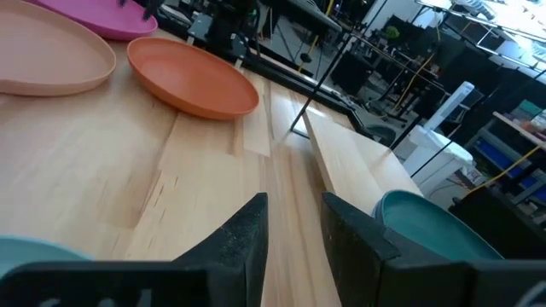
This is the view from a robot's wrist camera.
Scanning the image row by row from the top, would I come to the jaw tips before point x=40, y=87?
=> Nope.
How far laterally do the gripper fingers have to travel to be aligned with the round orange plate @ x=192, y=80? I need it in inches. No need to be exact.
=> 5 in to the left.
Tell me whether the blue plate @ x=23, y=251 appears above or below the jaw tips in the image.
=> Below.
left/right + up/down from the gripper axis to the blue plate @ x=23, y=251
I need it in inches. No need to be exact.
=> 6 in to the left, 2 in down.
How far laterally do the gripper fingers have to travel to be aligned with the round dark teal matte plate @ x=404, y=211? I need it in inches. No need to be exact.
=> 5 in to the right.
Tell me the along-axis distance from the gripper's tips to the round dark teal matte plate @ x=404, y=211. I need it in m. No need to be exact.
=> Around 0.17 m.
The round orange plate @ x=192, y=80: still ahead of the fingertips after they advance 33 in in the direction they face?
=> Nope.
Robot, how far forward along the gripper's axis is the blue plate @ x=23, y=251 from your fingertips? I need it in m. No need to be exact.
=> Around 0.03 m.
